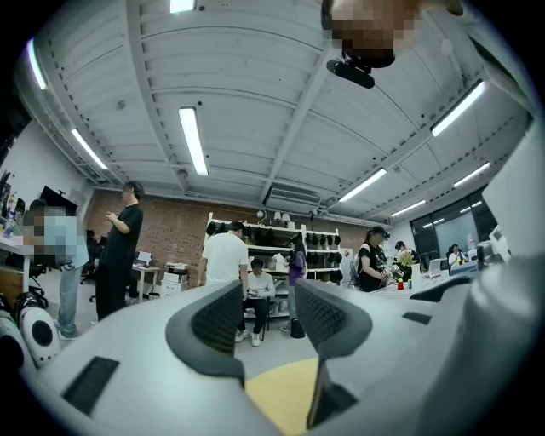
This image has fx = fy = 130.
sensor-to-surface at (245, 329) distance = 1.52 m
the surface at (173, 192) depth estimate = 2.90 m
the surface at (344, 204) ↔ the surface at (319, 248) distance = 1.80 m
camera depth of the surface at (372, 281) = 1.28 m
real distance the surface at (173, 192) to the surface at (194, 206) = 0.75 m
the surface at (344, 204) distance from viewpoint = 3.73 m
